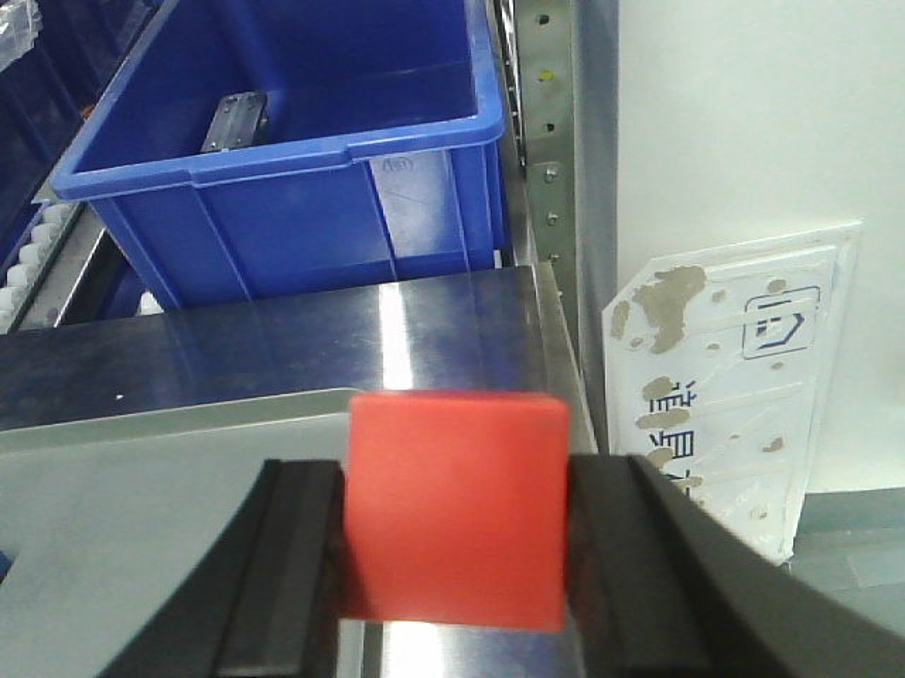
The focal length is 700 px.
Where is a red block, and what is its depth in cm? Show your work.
Position in the image: (454, 519)
Opposite edges: (345, 506), (565, 512)
Apparent size = √((565 - 345)² + (512 - 506)²) = 220 px
True size ≈ 3.3 cm
Depth = focal length · true size / apparent size = 700 · 3.3 / 220 = 10.5 cm
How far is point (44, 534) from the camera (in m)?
0.427
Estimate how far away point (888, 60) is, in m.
0.699
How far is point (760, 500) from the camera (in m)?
1.068
